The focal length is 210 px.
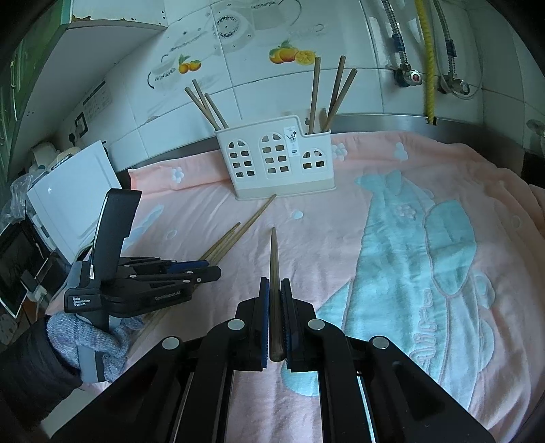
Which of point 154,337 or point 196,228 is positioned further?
point 196,228

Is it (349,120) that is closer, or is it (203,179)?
(349,120)

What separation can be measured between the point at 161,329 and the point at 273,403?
15.2 cm

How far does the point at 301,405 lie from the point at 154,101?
0.67 m

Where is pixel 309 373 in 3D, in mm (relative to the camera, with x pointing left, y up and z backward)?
(-31, -116, -142)

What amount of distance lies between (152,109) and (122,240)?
513 millimetres

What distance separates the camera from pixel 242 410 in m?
0.12

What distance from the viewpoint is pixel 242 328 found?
0.238ft

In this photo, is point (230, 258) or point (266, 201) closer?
point (230, 258)

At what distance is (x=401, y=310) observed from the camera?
16.1 centimetres

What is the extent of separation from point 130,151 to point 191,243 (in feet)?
1.61

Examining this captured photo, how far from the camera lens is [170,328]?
0.20m

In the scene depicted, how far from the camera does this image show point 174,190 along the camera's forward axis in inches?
21.48

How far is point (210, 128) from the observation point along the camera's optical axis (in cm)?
47.2

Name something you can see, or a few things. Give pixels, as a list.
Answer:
- dark chopstick (273,252)

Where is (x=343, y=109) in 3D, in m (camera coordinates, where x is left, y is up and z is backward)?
(-0.159, 0.271, -0.388)

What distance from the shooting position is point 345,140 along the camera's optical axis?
15.69 inches

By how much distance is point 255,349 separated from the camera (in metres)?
0.07
